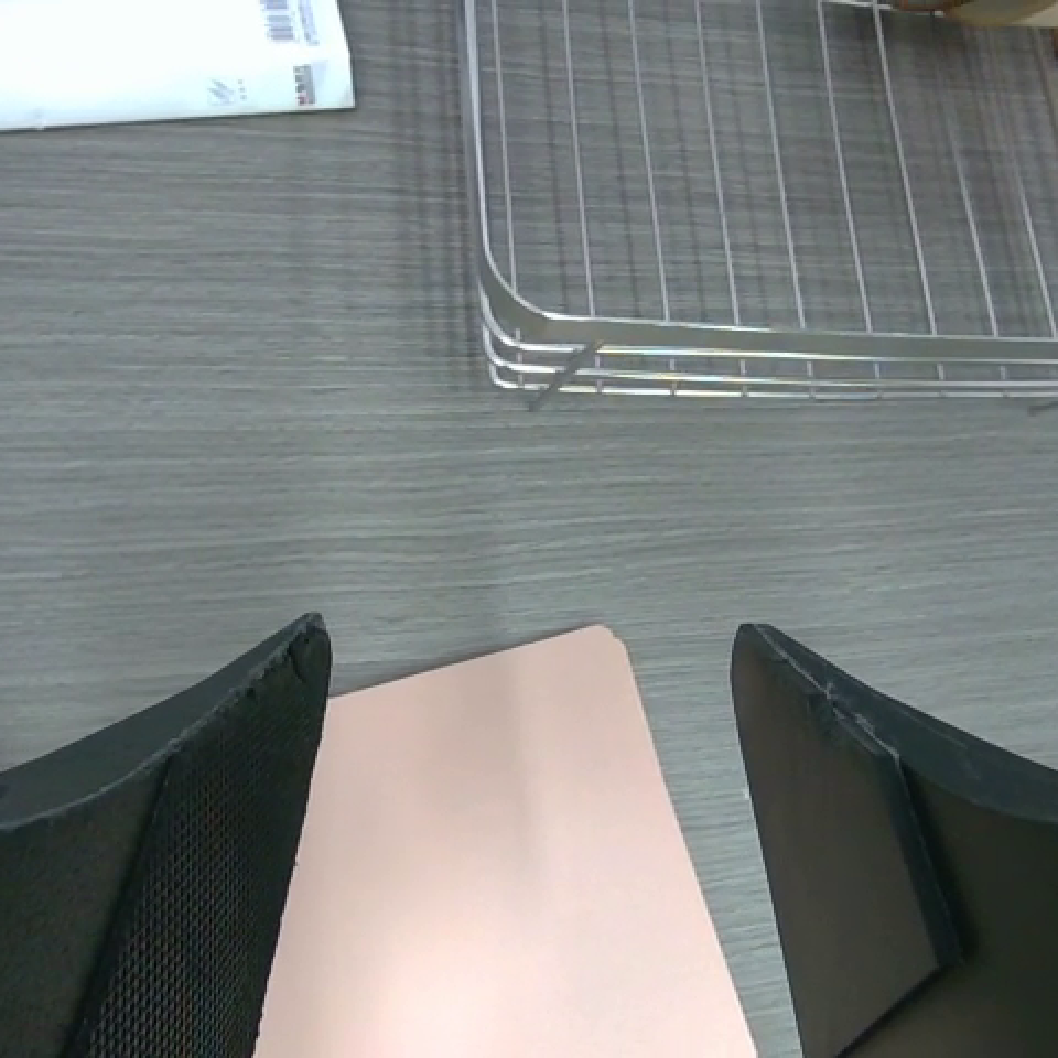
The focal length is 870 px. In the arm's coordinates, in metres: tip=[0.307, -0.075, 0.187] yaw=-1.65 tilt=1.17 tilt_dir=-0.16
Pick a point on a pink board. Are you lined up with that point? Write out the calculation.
Pink board: pixel (512, 882)
Where the gripper would land if it went straight down: (453, 712)
Error right in the picture ~ 0.022 m
Error up in the picture ~ -0.056 m
Picture right, in the arm's axes = (cos(yaw), sin(yaw)) = (cos(-1.65), sin(-1.65)) = (-0.079, -0.997)
Picture up, in the arm's axes = (-sin(yaw), cos(yaw)) = (0.997, -0.079)
Move = error right * picture right + error up * picture up = 0.022 * (-0.079, -0.997) + (-0.056) * (0.997, -0.079) = (-0.058, -0.018) m
Target = tip + move = (0.307, -0.075) + (-0.058, -0.018) = (0.249, -0.093) m
Length of the move = sqrt((-0.058)**2 + (-0.018)**2) = 0.061 m
Lined up (within 0.02 m)? 0.061 >= 0.02, so no
